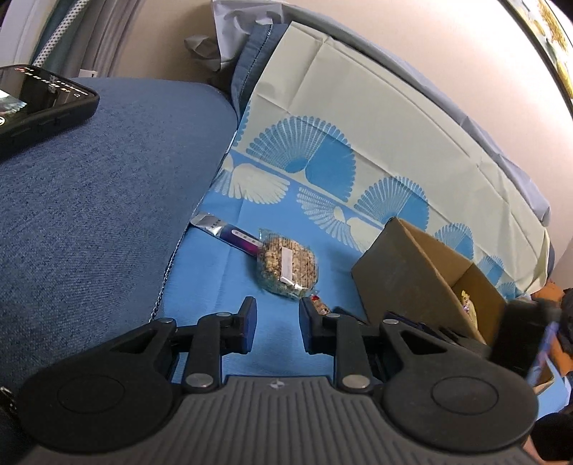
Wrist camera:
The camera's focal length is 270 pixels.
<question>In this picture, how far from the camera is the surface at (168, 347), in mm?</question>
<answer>78</answer>
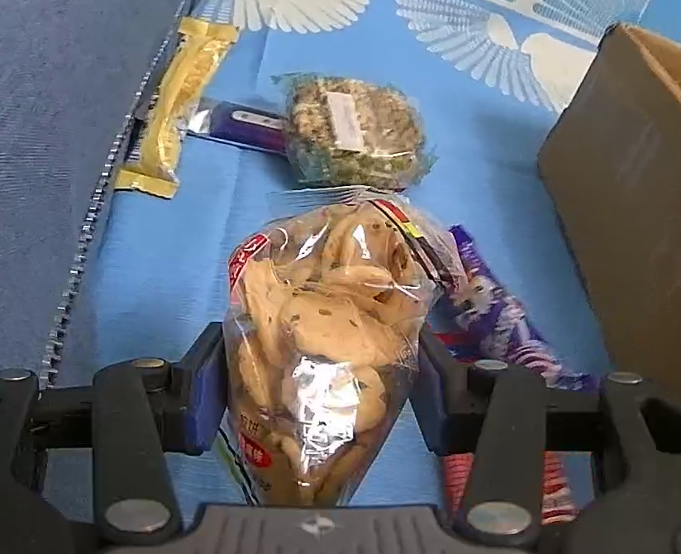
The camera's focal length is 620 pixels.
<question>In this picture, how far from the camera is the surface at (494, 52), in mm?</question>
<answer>576</answer>
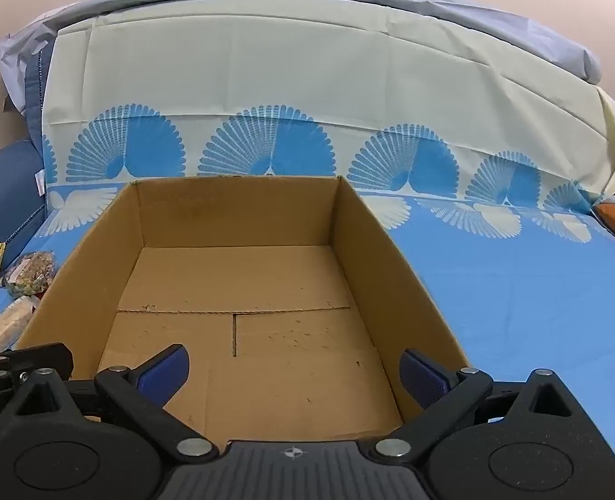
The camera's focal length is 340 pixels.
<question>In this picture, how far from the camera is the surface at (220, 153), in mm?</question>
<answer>633</answer>
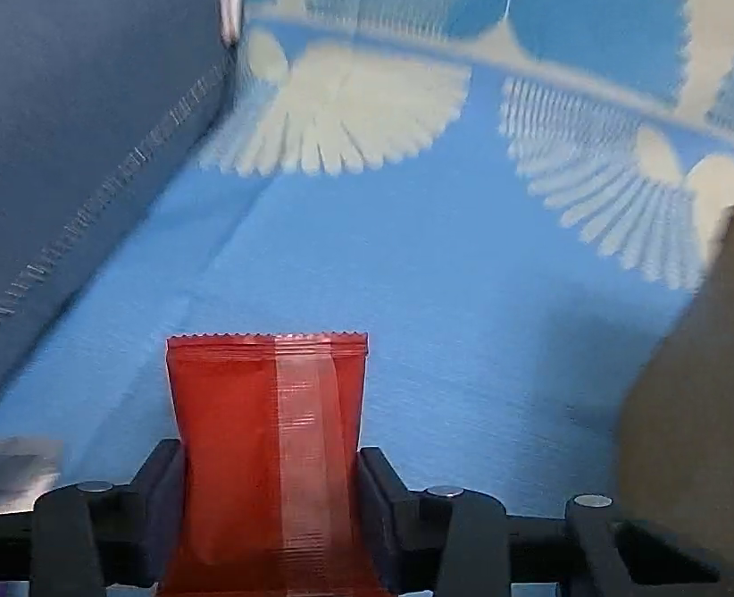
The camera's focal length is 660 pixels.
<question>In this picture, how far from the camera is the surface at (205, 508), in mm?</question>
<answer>121</answer>
